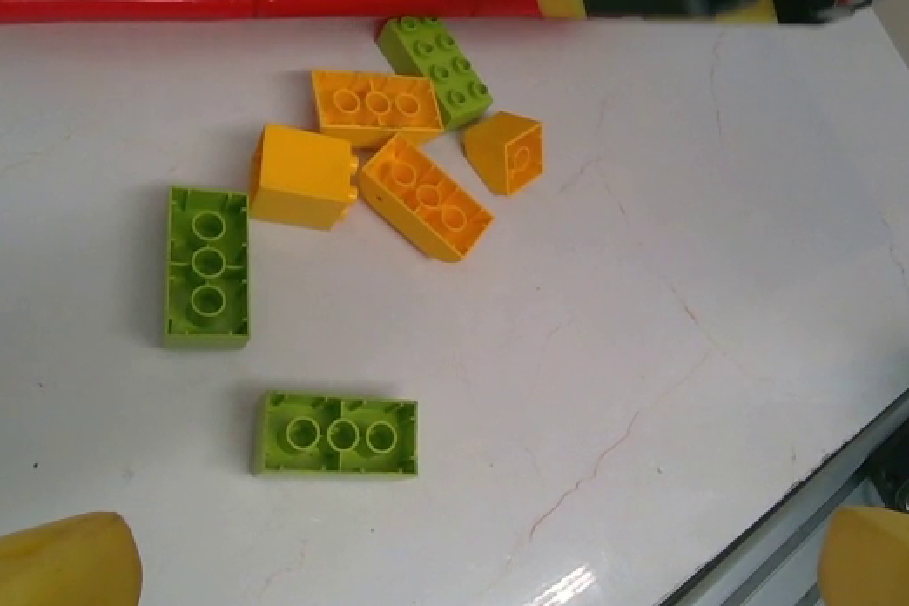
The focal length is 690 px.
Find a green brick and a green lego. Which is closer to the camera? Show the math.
Green brick: at (208, 222), depth ≈ 28.0 cm
Green lego: at (417, 47), depth ≈ 35.6 cm
Compare the depths: 28.0 < 35.6
Closer to the camera: green brick
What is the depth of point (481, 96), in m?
0.36
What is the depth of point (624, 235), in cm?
40.7
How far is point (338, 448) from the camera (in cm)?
27.9
